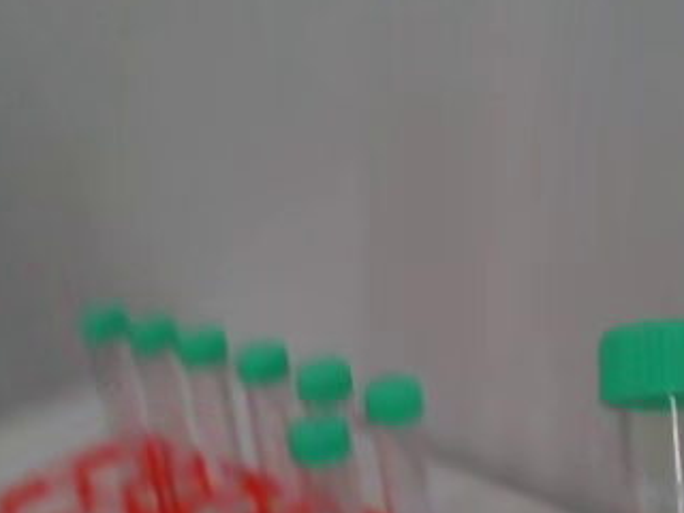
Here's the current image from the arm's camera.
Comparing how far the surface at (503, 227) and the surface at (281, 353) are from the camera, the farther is the surface at (503, 227).
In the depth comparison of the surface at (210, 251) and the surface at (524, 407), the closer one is the surface at (524, 407).
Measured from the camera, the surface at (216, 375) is 0.561 metres away.
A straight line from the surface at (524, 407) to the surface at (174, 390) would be 0.167 metres long.
